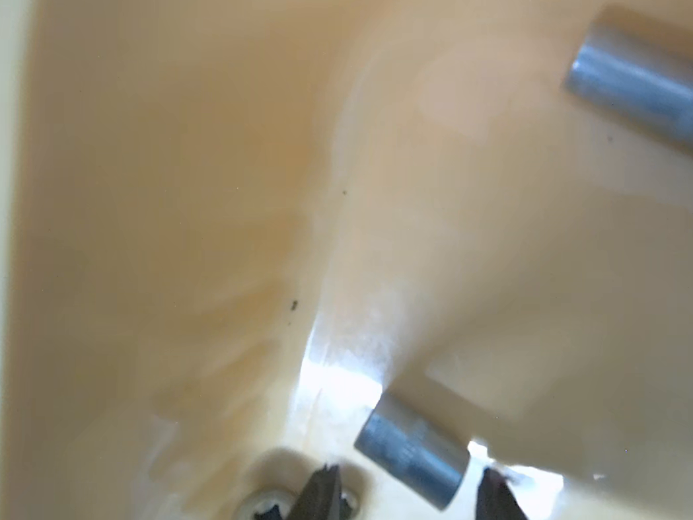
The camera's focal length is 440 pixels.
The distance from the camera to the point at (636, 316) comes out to 8.5 cm.
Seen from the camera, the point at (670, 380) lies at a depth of 8.6 cm.
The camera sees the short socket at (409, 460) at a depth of 10.5 cm.
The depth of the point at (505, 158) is 8.9 cm.
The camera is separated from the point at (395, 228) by 10.1 cm.
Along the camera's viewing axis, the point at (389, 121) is 9.5 cm out.
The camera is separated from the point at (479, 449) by 10.5 cm.
